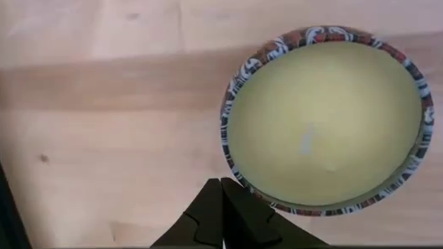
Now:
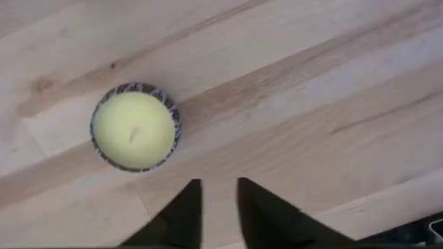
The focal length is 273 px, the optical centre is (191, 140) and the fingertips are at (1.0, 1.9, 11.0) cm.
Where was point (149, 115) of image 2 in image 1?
out of view
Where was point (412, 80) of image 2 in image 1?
out of view
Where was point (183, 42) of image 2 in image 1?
out of view
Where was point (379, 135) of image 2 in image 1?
out of view
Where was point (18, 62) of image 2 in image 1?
out of view
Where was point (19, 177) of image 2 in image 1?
[121, 71]
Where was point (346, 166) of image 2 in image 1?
out of view
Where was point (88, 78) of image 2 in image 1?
out of view
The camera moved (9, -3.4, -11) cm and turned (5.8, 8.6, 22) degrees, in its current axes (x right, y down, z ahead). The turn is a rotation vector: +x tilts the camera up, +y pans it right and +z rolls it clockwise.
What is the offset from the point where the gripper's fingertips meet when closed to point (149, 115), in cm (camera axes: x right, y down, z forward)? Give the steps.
Match in image 1: out of view, so can't triangulate
Depth by eye ≈ 18.8 cm
Right of the camera = (x − centre x) × depth / focal length = (149 − 191) × 18.8 / 273 = -2.9 cm
Down from the camera = (y − centre y) × depth / focal length = (115 − 140) × 18.8 / 273 = -1.7 cm
Offset = (right, down, depth) − fingertips = (-2.9, -1.7, 18.8) − (1.0, 1.9, 11.0) = (-3.9, -3.6, 7.8) cm
Is that point where the fingertips would close? no
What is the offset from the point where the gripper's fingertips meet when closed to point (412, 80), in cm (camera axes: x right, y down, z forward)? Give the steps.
Match in image 1: out of view, so can't triangulate
Depth by eye ≈ 20.7 cm
Right of the camera ≈ 17.0 cm
Down from the camera ≈ -4.6 cm
Offset = (right, down, depth) − fingertips = (17.0, -4.6, 20.7) − (1.0, 1.9, 11.0) = (16.0, -6.5, 9.7) cm
Is that point where the fingertips would close? no
